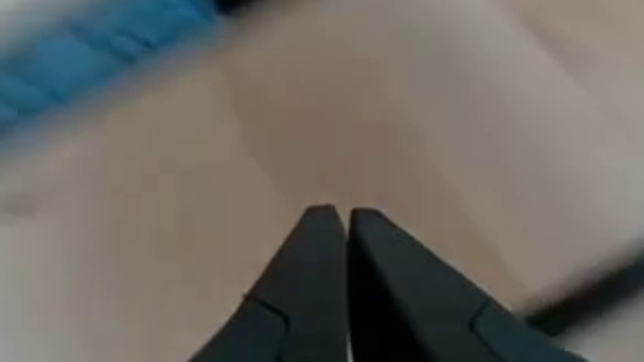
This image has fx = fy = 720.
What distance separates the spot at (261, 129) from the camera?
0.236 m from the camera.
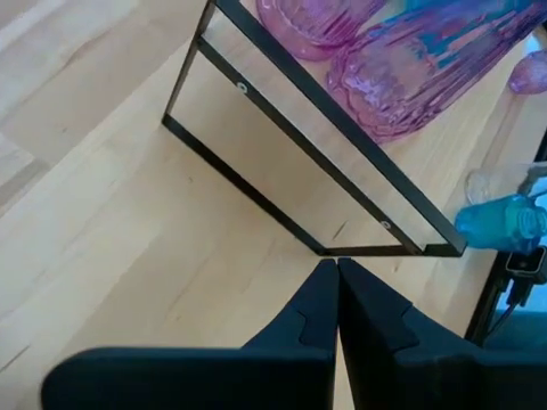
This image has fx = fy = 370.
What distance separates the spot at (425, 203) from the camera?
0.209 m from the camera.
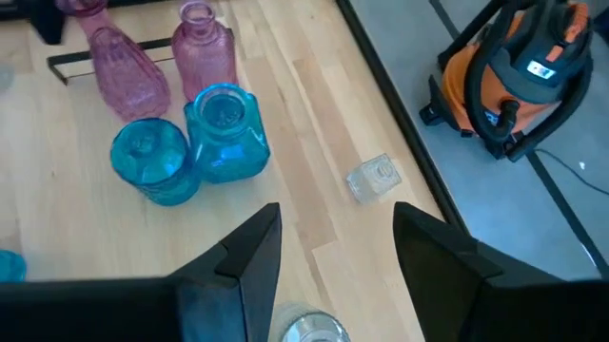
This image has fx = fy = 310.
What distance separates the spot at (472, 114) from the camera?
1.235 m from the camera.
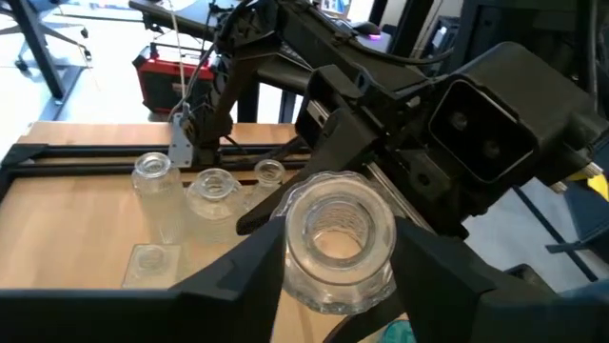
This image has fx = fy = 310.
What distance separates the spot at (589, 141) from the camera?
0.114 m from the camera.
